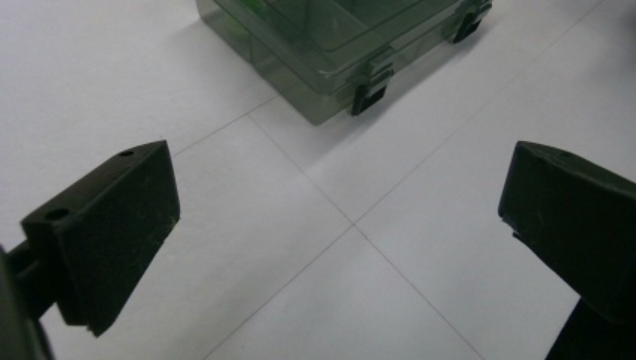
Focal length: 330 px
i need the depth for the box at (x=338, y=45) I'd estimate 178 millimeters.
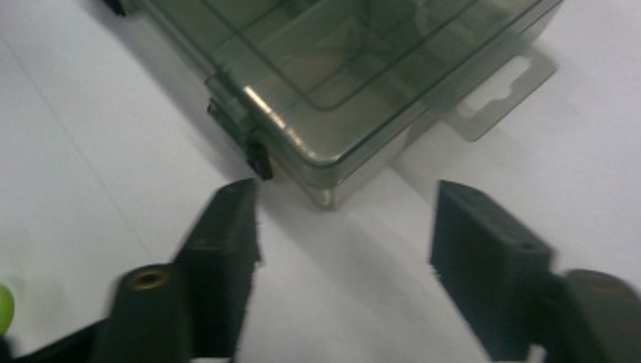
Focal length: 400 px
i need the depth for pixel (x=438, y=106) I'd estimate 124 millimeters.
